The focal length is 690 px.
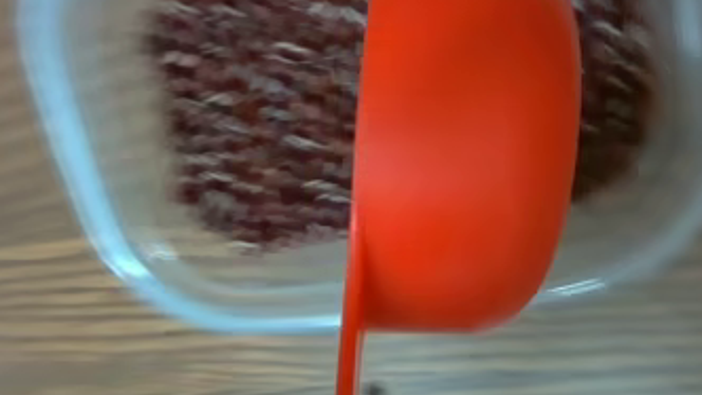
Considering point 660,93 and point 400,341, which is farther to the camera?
point 400,341

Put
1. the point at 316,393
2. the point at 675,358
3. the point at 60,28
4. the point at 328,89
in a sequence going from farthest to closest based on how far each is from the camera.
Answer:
the point at 316,393 > the point at 675,358 > the point at 328,89 > the point at 60,28

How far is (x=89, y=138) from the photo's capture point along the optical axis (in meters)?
0.181

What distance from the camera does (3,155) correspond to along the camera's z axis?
27.9 cm

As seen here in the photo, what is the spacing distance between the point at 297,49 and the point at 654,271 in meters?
0.132

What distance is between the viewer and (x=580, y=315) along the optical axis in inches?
8.99

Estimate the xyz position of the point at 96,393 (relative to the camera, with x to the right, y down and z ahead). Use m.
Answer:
(-0.113, 0.087, 0.297)

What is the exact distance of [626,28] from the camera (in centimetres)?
17.7

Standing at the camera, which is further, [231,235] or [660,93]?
[231,235]

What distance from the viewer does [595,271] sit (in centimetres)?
22.1

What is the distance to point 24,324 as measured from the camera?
0.981ft

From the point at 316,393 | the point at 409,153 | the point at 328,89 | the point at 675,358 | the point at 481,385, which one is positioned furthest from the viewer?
the point at 316,393

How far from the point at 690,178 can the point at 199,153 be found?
142 mm

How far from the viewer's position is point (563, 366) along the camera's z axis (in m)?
0.234

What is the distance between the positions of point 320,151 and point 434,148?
0.112 meters

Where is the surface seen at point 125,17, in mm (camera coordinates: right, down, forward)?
(-60, -48, 190)

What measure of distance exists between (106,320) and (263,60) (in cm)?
14.6

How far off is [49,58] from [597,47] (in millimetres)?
138

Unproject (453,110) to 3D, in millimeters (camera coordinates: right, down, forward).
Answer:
(13, -11, 90)

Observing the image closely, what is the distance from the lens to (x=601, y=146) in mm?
184

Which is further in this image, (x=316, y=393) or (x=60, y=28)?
(x=316, y=393)

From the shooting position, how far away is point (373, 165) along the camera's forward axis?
3.54 inches
